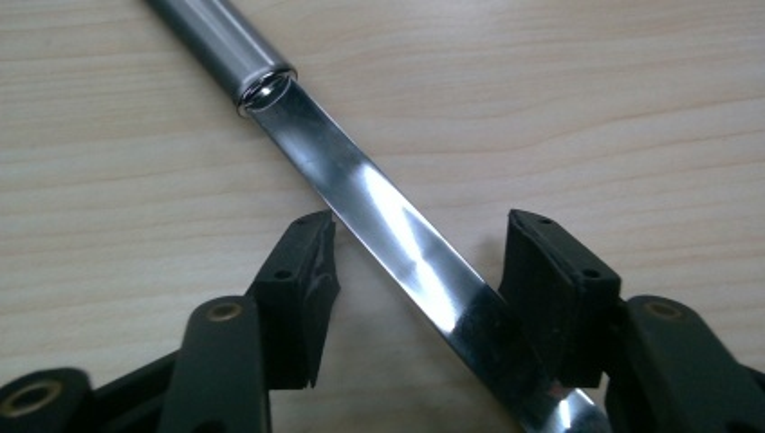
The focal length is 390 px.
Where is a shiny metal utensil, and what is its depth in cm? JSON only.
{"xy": [455, 298], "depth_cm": 8.7}
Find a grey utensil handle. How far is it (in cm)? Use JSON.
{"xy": [242, 60], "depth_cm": 11.5}
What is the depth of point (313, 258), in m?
0.077
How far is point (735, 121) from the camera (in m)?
0.125
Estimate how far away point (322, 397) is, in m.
0.101
